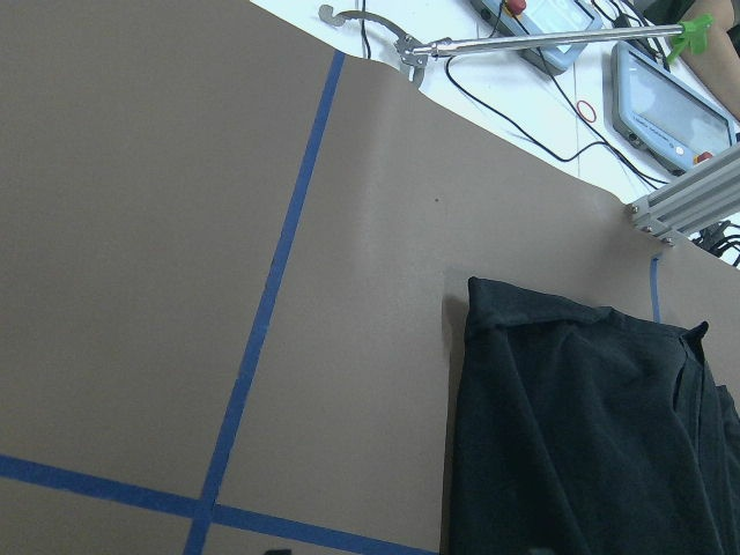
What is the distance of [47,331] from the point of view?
0.300 m

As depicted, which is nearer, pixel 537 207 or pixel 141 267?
pixel 141 267

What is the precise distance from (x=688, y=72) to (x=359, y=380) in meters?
1.142

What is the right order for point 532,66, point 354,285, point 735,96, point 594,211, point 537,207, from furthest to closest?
1. point 735,96
2. point 532,66
3. point 594,211
4. point 537,207
5. point 354,285

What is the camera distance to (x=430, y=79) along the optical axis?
0.709m

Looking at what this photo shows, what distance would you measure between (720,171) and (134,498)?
56.8 cm

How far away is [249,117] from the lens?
1.375 ft

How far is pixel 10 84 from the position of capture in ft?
1.127

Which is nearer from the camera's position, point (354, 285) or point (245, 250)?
point (245, 250)

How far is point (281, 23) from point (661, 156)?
0.688 m

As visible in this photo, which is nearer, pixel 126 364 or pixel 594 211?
pixel 126 364

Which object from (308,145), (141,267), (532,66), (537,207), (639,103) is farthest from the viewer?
(639,103)

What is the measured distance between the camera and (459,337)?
43.4cm

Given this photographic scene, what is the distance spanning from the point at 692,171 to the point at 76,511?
23.55 inches

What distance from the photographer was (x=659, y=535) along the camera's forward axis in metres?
0.431

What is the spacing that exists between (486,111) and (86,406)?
24.45 inches

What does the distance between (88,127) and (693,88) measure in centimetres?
118.0

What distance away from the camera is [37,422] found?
0.924 ft

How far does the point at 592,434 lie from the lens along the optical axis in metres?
0.438

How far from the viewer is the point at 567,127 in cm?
81.6

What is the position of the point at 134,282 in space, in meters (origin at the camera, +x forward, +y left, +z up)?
(0.332, 0.145, -0.001)

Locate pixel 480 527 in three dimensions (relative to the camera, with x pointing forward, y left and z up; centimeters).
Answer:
(36.5, -7.5, -16.8)

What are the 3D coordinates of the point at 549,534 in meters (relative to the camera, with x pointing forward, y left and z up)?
(0.376, -0.126, -0.178)
